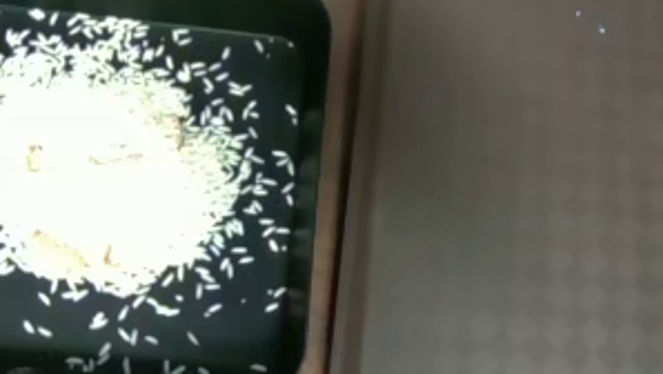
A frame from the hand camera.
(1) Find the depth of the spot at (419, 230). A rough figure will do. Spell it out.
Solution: three hundred forty-four millimetres
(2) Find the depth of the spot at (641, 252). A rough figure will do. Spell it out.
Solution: three hundred fifty-one millimetres
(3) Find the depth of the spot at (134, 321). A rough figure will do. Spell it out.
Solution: three hundred twenty-two millimetres
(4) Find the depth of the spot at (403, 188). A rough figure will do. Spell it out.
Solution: three hundred forty-eight millimetres
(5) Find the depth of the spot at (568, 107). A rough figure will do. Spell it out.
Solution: three hundred sixty-seven millimetres
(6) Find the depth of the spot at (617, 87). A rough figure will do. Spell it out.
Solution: three hundred seventy-two millimetres
